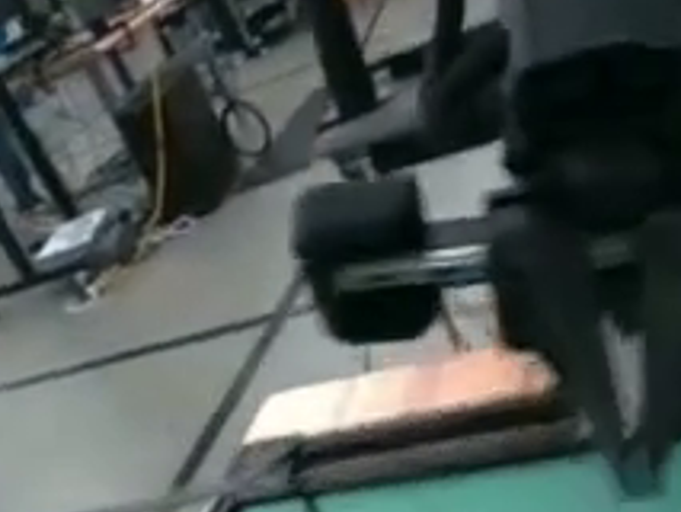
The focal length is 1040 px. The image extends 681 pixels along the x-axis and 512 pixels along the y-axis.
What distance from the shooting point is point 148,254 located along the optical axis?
4.552 meters

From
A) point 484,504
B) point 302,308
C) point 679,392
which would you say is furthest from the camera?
point 302,308

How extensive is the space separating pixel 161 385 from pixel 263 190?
153.7 centimetres

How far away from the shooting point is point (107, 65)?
4856 millimetres

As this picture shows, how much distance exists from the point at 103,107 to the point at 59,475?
225.8 cm

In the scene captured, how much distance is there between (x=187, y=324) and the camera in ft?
11.981

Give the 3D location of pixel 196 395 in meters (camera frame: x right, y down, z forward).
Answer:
(-0.438, 0.425, 3.120)

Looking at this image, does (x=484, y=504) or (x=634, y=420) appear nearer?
(x=634, y=420)

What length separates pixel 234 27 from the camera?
18.733 feet

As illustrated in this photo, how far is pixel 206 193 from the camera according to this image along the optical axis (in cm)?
474.1

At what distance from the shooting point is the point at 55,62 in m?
4.546

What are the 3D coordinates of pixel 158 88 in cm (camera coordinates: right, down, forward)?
(-79.8, -72.0, 462.7)

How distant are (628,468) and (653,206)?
7.5 cm

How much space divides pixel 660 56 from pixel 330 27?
852 mm

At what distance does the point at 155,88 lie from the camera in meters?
4.642

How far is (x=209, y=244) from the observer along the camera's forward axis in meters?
4.362

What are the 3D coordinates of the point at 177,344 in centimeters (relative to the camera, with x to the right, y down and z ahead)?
(-56.0, 30.6, 353.8)

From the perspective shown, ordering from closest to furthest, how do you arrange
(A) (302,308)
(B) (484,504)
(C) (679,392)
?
(C) (679,392)
(B) (484,504)
(A) (302,308)

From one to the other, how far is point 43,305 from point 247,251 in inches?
42.98

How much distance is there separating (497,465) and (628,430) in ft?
1.495

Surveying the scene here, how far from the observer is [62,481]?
2964 mm
